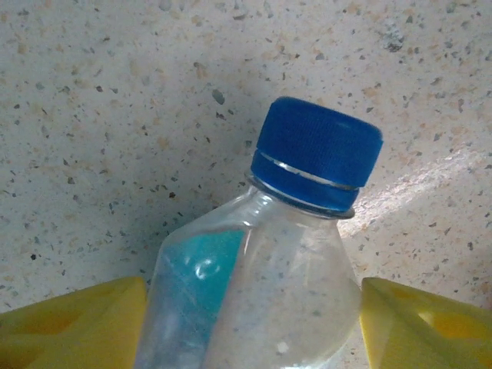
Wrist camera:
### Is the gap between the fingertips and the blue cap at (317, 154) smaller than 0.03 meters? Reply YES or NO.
NO

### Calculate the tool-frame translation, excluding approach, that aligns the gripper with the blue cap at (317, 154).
right: 0.018 meters and up: 0.043 meters

